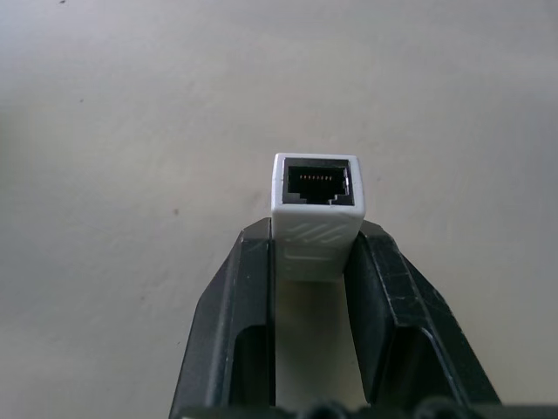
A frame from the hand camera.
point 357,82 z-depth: 6 in
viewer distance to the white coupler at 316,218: 3 in
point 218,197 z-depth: 5 in
